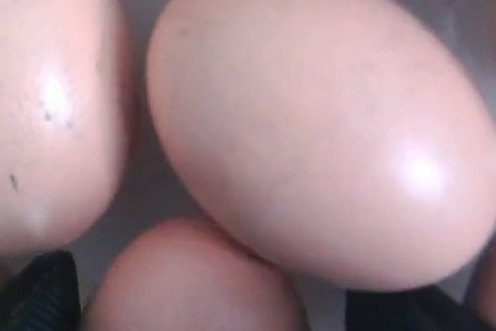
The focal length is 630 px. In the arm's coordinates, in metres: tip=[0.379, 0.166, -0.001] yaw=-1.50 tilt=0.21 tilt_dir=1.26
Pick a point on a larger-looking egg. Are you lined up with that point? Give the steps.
Larger-looking egg: at (322, 123)
Going straight down, the gripper lands at: (212, 294)
Error right in the image ≈ 0.018 m
Error up in the image ≈ 0.043 m
Image right, in the arm's axes = (cos(yaw), sin(yaw)) = (cos(-1.50), sin(-1.50)) = (0.071, -0.997)
Image up, in the arm's axes = (-sin(yaw), cos(yaw)) = (0.997, 0.071)
Move = error right * image right + error up * image up = 0.018 * (0.071, -0.997) + 0.043 * (0.997, 0.071) = (0.044, -0.015) m
Goal = tip + move = (0.379, 0.166) + (0.044, -0.015) = (0.423, 0.151) m
Length of the move = sqrt(0.044^2 + (-0.015)^2) = 0.046 m
Lined up (within 0.02 m)? 0.046 >= 0.02, so no
